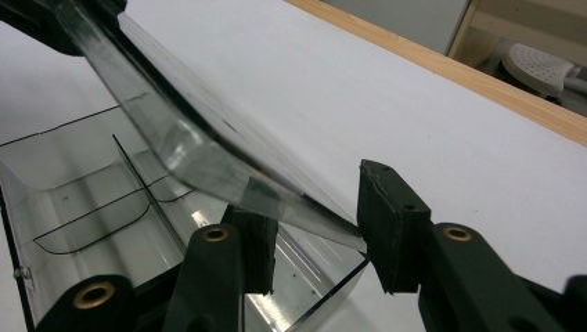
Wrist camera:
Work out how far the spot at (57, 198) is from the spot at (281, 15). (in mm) 366 millimetres
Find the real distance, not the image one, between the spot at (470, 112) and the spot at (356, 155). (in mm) 137 millimetres
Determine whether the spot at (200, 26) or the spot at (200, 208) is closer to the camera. The spot at (200, 208)
